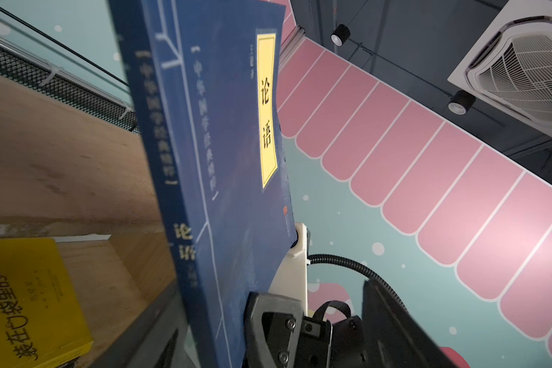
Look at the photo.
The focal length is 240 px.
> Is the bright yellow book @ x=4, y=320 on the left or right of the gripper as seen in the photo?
left
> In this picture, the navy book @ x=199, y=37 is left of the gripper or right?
left
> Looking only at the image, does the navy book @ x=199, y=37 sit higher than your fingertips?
yes
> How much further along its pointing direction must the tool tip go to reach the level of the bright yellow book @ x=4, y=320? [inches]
3.4
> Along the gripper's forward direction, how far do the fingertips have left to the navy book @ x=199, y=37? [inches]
0.8
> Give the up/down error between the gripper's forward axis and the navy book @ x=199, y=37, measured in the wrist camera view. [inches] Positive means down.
-3.3
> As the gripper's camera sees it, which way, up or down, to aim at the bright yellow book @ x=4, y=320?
down
